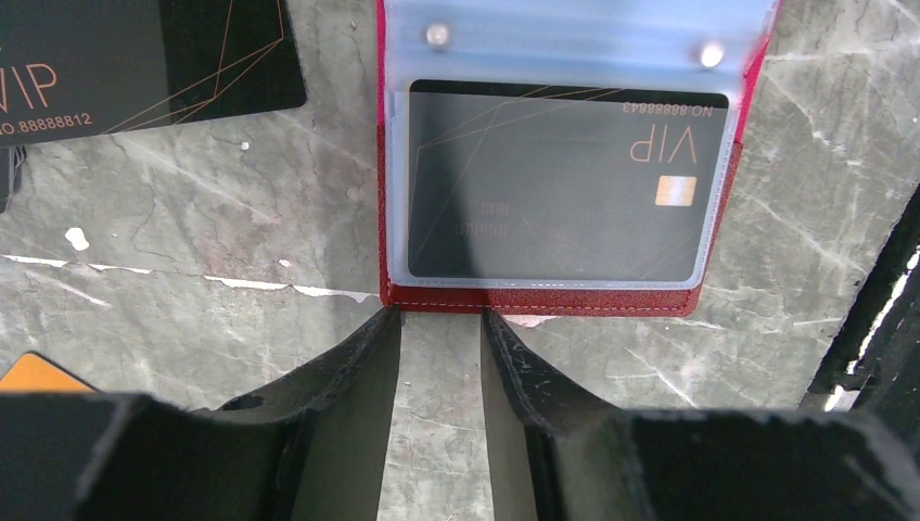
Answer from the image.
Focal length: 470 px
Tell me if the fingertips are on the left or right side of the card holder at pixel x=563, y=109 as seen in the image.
left

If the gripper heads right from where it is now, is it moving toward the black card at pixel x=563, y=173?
Yes

